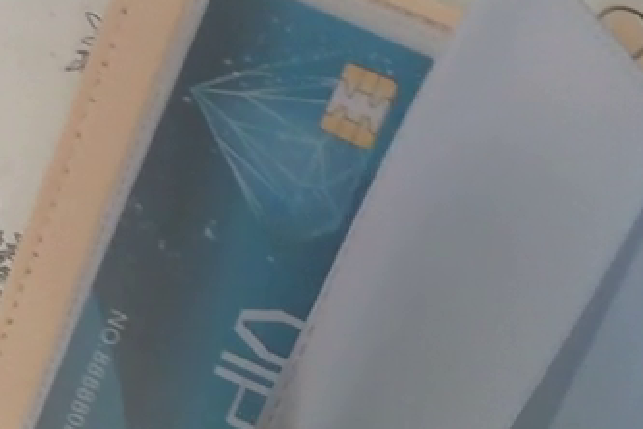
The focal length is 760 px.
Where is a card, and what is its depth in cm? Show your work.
Pixel: (213, 246)
Edge pixels: (114, 203), (318, 291)
Span in the image = sqrt((318 - 114)^2 + (291 - 203)^2) = 222 px
Physical span ≈ 3.5 cm
Distance from the camera = focal length * physical span / span in the image = 760 * 3.5 / 222 = 12.0 cm
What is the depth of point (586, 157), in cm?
11.5
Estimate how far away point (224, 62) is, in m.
0.12
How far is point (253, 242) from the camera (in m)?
0.12
